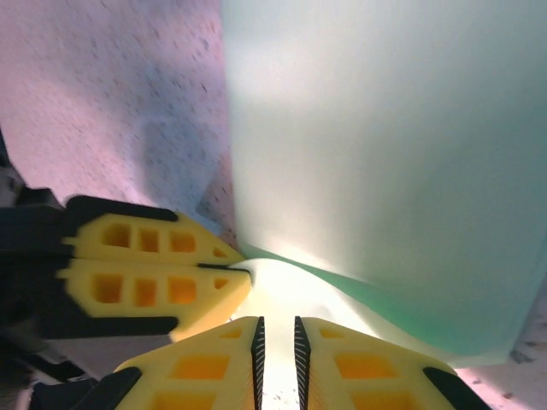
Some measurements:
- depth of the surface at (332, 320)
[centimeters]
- It's about 11.1 centimeters away.
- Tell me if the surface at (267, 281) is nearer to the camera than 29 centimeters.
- Yes.
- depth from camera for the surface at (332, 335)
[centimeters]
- Depth: 7.7 centimeters.
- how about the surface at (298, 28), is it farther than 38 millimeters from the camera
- Yes.
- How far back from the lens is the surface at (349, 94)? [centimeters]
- It's 8.9 centimeters away.
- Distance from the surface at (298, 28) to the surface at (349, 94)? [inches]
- About 1.0 inches, straight-line.
